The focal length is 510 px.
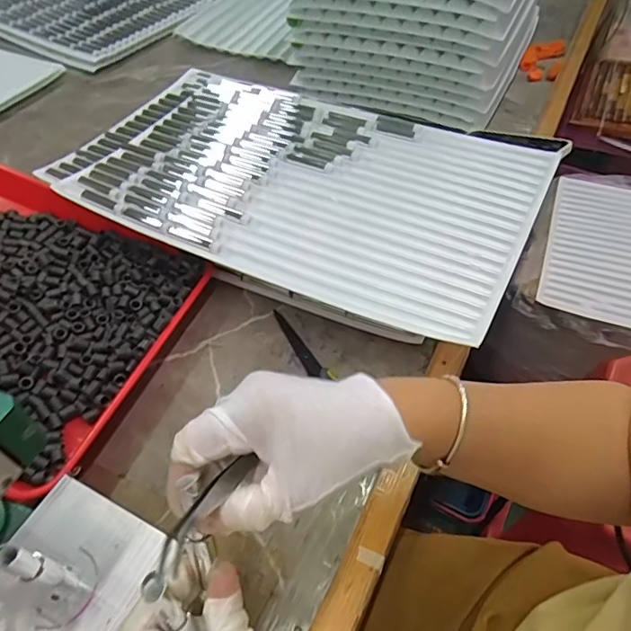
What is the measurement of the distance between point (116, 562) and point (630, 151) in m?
1.298

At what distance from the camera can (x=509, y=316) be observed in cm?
86.1

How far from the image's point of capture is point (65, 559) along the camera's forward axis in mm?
356

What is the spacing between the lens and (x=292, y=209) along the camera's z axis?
558mm

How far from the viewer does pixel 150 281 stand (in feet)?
1.828

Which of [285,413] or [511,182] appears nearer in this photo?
[285,413]

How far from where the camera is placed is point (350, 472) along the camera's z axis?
261 millimetres

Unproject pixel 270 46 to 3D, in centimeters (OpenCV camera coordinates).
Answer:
(-8.4, -50.0, 93.8)

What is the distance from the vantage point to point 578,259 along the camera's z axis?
1.116 metres

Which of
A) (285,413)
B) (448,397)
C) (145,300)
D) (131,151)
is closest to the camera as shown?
(285,413)

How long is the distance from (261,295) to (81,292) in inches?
7.42

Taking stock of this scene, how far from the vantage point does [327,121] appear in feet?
2.165

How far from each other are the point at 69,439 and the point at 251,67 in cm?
75.9

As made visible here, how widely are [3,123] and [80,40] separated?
269 mm

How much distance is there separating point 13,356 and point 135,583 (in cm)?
25.5

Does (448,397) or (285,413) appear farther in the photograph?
(448,397)

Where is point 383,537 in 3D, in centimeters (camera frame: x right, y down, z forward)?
(5.2, 16.8, 38.4)

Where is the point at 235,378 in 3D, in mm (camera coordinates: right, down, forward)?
(-80, 64, 510)

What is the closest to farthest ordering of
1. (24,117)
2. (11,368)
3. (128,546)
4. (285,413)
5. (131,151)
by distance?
(285,413) < (128,546) < (11,368) < (131,151) < (24,117)

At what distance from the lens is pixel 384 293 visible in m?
0.466

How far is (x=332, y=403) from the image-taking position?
0.266m

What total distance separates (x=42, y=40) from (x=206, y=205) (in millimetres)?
729
